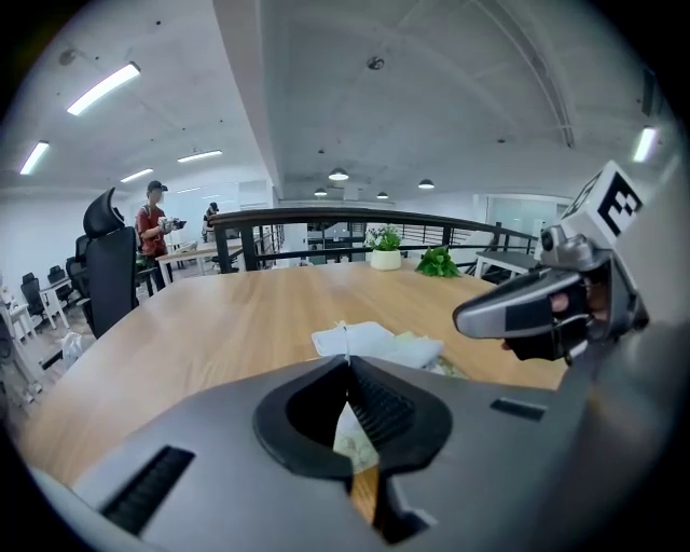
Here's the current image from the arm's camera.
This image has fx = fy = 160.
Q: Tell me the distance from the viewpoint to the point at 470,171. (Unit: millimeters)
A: 3827 mm
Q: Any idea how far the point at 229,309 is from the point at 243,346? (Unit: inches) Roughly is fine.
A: 6 in
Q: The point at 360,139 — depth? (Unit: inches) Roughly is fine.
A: 139 in
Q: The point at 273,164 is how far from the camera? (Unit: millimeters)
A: 2760 mm
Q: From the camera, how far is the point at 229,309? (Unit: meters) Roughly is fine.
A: 0.34 m
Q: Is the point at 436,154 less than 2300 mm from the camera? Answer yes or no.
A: no
